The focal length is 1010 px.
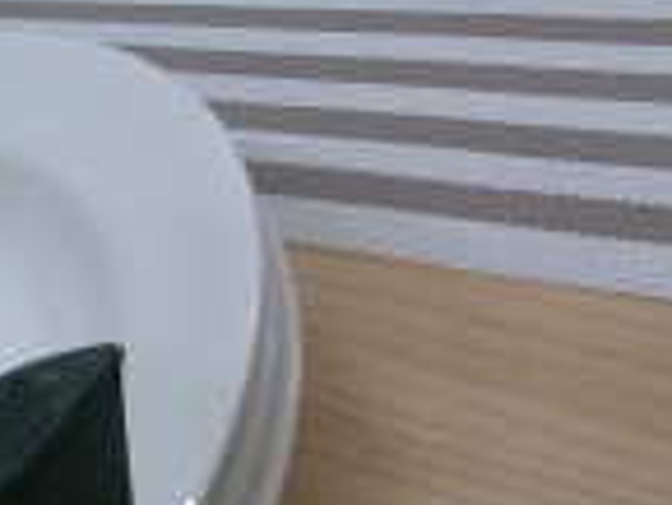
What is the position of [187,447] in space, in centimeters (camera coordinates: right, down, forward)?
(-2.0, 2.7, 14.0)

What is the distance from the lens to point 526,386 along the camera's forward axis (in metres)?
0.191

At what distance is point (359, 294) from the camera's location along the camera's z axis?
0.223 metres

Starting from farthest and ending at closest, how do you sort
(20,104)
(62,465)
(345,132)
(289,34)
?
1. (289,34)
2. (345,132)
3. (20,104)
4. (62,465)

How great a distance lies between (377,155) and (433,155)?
1.5 centimetres

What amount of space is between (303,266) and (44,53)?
7.3 cm

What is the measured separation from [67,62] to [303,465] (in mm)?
100

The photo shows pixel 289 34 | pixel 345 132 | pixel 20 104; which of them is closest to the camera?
pixel 20 104

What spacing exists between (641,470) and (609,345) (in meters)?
0.029

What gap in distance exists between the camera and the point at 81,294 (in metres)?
0.199

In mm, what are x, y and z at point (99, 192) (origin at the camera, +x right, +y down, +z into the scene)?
(-44, -11, 195)

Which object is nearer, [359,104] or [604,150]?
[604,150]

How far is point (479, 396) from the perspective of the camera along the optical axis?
0.633ft

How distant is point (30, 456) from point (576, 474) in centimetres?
12.1

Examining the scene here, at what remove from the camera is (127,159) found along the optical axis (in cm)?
19.6

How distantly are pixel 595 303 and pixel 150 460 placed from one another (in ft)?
0.326

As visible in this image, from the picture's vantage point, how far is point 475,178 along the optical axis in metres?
0.238

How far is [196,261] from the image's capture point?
16.8 cm

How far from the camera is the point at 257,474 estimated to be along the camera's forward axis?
0.147 metres

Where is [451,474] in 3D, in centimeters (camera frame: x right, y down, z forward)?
(2.2, 4.1, 18.2)

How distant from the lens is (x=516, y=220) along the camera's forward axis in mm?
224

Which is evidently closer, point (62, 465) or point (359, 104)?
point (62, 465)
